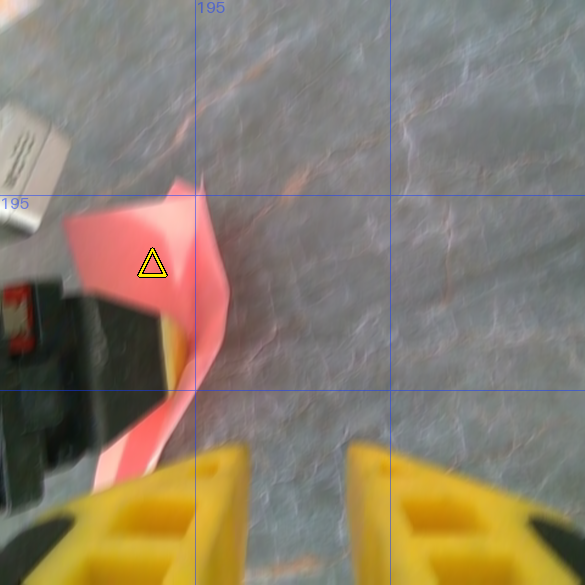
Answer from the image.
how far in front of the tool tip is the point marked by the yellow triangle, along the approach 153mm
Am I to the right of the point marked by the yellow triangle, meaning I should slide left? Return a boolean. True
